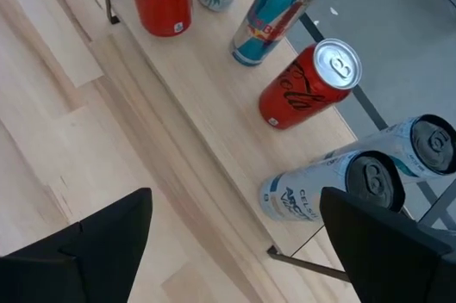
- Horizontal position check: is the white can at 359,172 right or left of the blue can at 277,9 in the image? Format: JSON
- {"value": "right"}
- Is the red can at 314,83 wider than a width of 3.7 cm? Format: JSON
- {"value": true}
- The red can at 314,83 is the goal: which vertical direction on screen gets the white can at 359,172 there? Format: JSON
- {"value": "up"}
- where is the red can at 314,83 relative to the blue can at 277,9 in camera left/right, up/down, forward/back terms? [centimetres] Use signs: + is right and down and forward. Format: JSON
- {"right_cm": 3, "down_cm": 8, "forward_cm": -1}
